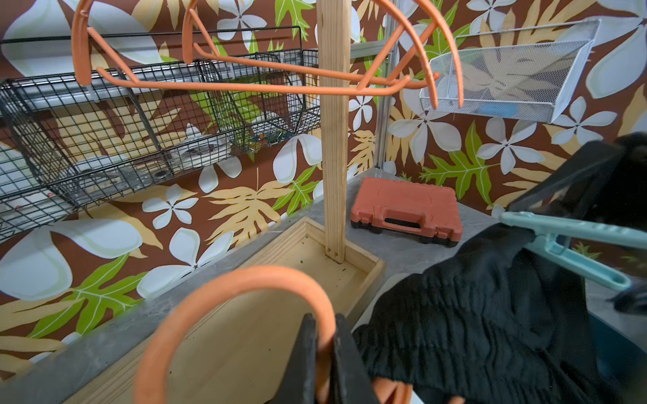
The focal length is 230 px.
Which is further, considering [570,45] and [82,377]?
[570,45]

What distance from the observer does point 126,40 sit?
341 millimetres

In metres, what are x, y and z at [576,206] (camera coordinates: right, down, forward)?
(0.202, 0.005, 0.180)

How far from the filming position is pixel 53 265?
38.8 centimetres

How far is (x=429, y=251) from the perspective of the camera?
55.3 cm

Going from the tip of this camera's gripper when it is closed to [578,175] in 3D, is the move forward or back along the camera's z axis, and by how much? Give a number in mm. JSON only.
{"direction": "forward", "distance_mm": 61}

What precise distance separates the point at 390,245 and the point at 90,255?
62.4cm

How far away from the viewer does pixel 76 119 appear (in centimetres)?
33.8

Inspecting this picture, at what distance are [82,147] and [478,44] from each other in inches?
32.95

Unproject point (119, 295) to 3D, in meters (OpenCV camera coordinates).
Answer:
(-0.427, 0.188, 0.477)

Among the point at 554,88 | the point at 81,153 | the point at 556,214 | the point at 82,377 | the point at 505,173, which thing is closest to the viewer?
the point at 556,214

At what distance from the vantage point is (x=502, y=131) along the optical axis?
0.596 metres

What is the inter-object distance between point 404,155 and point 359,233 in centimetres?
40.0

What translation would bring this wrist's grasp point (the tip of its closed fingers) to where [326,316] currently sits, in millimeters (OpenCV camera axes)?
(1, -14, -18)

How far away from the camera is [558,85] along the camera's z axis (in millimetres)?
483

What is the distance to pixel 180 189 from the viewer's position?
47.9 cm

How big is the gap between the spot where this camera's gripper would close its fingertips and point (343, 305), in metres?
0.387

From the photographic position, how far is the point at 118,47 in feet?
1.110

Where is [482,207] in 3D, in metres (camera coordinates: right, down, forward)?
(0.505, 0.021, 0.712)

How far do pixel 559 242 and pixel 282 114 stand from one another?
539mm

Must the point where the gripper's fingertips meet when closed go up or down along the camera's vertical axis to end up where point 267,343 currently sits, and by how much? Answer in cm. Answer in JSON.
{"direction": "down", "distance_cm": 18.9}

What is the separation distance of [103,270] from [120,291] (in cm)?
6.4

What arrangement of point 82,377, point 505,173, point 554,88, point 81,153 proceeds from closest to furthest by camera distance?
point 81,153 < point 82,377 < point 554,88 < point 505,173

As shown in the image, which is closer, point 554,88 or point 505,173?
point 554,88

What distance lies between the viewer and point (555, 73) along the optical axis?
47.9cm

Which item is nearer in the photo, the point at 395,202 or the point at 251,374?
the point at 251,374

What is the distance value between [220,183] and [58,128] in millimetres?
258
